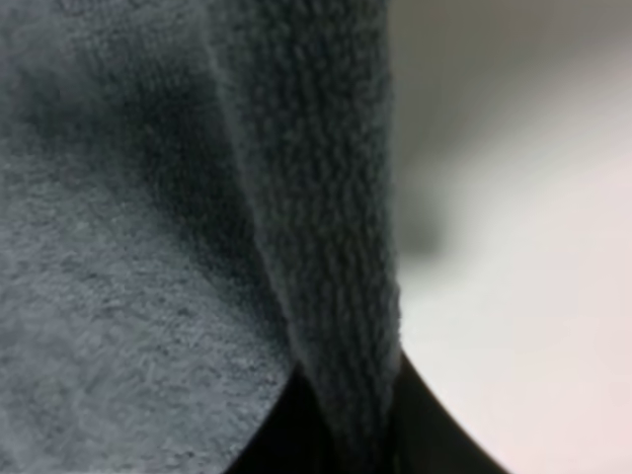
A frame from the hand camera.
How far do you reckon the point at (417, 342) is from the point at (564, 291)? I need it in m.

0.037 m

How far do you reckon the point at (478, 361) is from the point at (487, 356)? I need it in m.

0.003 m

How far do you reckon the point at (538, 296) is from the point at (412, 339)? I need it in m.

0.032 m

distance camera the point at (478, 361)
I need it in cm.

15.8 cm

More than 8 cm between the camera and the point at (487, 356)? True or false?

true

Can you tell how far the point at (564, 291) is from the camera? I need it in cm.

14.9 cm

